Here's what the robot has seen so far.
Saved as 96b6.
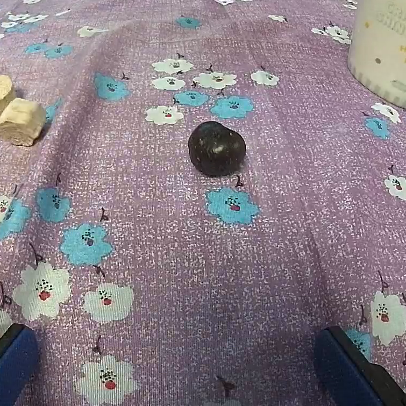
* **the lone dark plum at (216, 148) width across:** 3 cm
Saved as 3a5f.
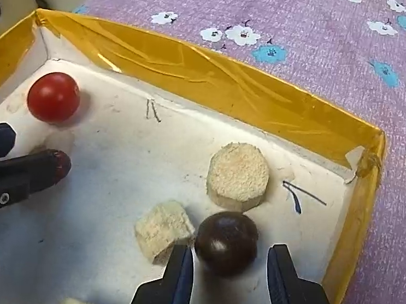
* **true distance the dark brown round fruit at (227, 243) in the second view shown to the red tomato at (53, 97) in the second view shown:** 12 cm
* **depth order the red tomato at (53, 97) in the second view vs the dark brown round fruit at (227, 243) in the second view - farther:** The red tomato
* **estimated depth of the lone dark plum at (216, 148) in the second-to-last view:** 14 cm
